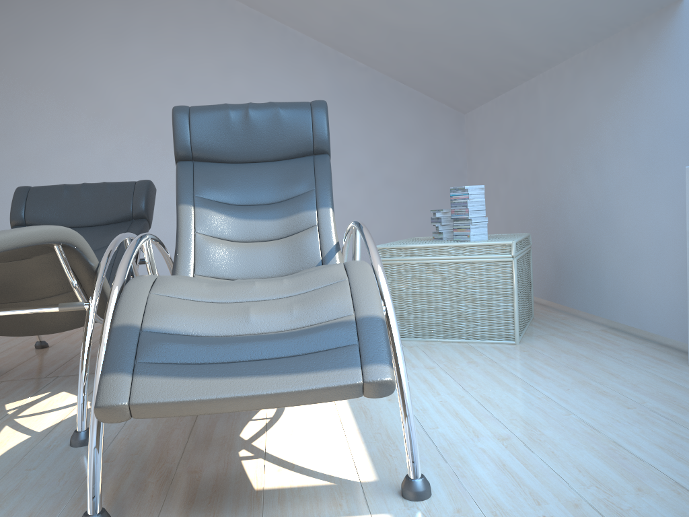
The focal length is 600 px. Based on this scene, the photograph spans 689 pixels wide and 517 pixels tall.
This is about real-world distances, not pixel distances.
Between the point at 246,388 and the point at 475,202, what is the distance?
2176mm

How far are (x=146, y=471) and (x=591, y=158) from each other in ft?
8.99

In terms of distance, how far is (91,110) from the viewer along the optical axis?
16.3 feet

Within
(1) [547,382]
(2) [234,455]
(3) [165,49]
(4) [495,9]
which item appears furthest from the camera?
(3) [165,49]

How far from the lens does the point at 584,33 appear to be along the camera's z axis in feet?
10.2

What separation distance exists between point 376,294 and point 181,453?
806mm

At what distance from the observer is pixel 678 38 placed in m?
2.52

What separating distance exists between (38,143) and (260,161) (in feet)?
10.0

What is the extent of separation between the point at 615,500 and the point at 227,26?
15.5ft

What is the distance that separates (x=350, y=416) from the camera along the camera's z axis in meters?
2.05

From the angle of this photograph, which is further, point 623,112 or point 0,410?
point 623,112

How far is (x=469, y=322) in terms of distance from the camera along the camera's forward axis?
9.98 feet

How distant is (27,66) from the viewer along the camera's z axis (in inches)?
192

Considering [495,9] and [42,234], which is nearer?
[42,234]

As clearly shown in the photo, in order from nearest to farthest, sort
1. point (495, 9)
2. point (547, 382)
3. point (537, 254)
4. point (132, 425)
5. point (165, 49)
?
1. point (132, 425)
2. point (547, 382)
3. point (495, 9)
4. point (537, 254)
5. point (165, 49)

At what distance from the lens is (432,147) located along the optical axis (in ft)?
17.5

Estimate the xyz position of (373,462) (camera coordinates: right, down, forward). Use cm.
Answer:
(8, 57, 167)

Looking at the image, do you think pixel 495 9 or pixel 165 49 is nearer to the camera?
pixel 495 9

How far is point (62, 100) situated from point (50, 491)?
4145 millimetres

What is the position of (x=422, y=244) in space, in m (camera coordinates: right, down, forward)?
(0.41, -0.08, 3.18)

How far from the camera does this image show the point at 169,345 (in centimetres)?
137

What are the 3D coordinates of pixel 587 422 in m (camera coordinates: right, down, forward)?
(0.76, 0.51, 1.87)

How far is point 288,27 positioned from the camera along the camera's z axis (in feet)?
16.7
